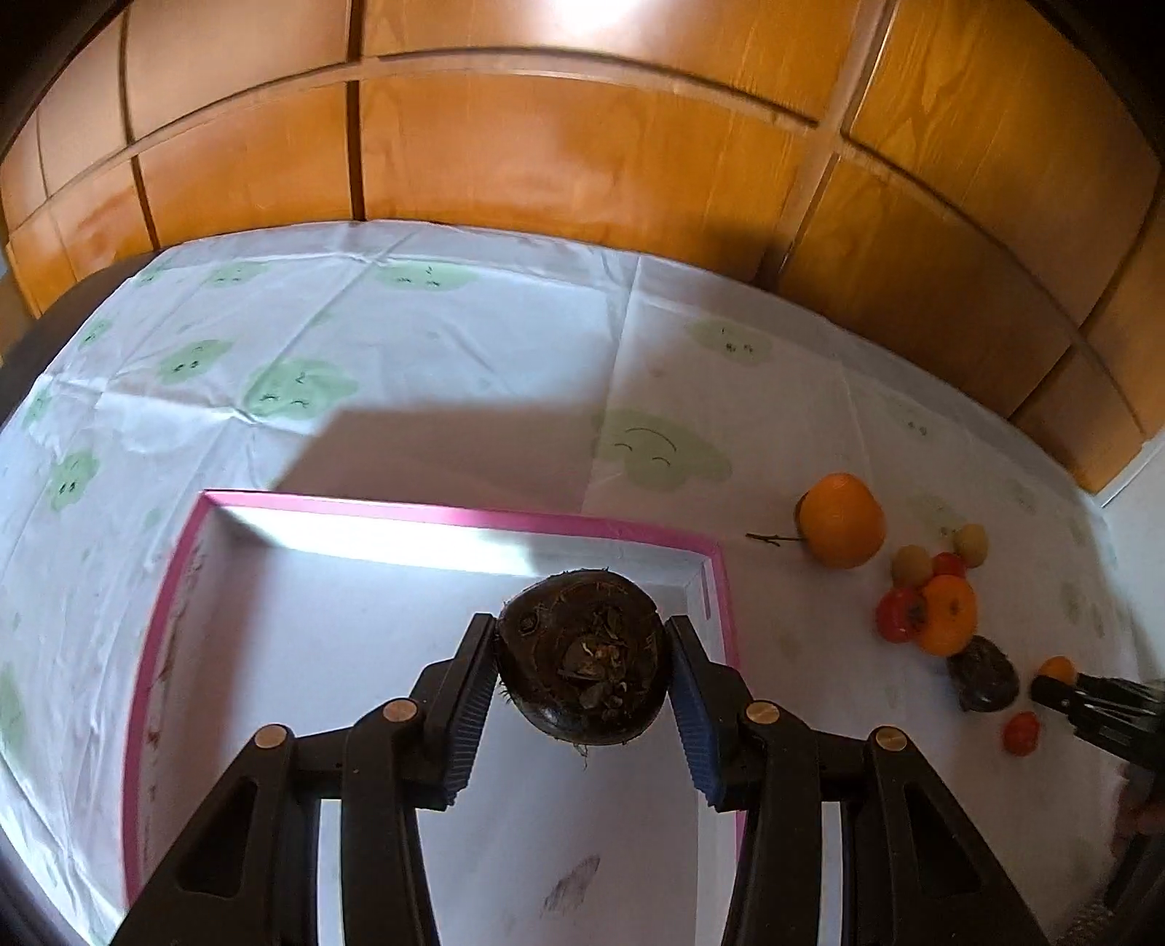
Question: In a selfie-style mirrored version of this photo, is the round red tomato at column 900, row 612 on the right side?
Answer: no

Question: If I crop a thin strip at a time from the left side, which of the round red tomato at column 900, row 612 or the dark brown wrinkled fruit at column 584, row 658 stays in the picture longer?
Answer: the round red tomato

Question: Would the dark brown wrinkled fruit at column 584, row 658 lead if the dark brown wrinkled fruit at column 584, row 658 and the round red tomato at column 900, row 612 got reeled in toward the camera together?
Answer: yes

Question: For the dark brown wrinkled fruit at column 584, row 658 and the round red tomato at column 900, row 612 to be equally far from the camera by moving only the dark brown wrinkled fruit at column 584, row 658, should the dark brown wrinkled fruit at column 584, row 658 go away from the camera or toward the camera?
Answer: away from the camera

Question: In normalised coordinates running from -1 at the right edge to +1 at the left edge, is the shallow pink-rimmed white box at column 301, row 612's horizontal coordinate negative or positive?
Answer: positive

